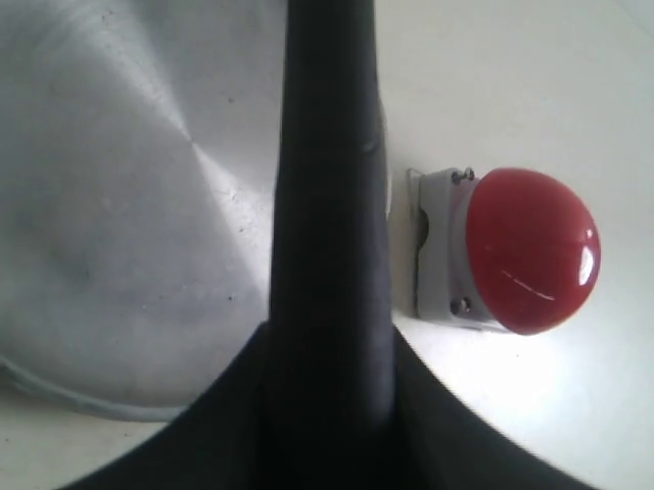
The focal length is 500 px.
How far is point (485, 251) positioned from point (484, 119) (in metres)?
0.14

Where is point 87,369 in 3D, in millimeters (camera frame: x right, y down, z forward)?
(-77, 48, 166)

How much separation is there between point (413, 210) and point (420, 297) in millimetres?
50

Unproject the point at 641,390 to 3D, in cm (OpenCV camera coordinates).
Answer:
(28.8, 15.4, 46.3)

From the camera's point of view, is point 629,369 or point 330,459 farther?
point 629,369

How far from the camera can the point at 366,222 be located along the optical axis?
8.1 centimetres

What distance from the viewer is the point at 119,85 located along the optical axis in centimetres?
18.7

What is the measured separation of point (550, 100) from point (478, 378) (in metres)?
0.25

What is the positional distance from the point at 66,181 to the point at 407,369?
5.34 inches

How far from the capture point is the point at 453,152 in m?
0.32

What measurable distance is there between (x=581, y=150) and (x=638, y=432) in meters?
0.25

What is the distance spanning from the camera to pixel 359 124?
0.276 feet

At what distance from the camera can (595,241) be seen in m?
0.27

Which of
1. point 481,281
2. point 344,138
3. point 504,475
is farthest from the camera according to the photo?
point 481,281

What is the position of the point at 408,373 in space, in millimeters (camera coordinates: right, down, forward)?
(15, 27, 90)

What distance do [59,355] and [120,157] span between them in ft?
0.23

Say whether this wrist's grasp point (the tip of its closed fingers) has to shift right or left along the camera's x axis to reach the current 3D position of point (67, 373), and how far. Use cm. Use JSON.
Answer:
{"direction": "left", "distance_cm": 8.3}

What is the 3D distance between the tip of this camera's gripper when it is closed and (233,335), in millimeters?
91

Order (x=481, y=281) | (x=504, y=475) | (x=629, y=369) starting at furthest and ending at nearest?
(x=629, y=369), (x=481, y=281), (x=504, y=475)

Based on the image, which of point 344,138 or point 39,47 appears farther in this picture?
point 39,47

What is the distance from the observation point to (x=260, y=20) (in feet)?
0.75

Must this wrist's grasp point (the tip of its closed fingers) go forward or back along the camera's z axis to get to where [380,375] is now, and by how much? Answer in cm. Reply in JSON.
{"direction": "back", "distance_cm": 4.2}

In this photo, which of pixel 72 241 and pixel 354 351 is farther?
pixel 72 241

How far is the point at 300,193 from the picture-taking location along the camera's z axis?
8.1 centimetres

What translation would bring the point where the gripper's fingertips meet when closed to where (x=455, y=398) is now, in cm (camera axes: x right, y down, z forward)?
(2.0, -0.3, -3.6)

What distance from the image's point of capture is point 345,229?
79mm

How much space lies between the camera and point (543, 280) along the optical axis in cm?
25.2
